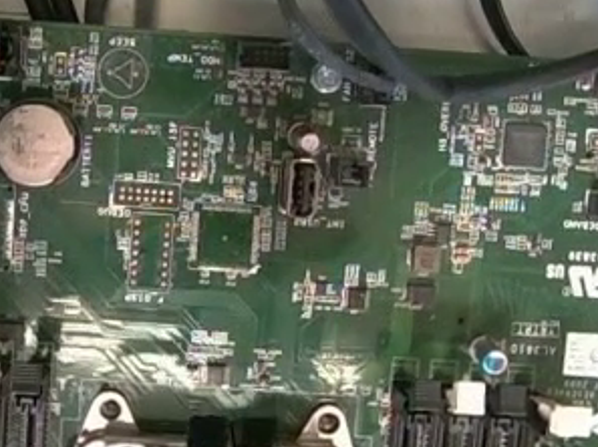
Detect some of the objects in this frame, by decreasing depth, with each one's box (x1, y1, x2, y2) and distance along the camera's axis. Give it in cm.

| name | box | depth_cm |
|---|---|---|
| square black chip | [501, 121, 550, 169] | 20.1 |
| silver cylindrical capacitor | [469, 336, 509, 379] | 19.6 |

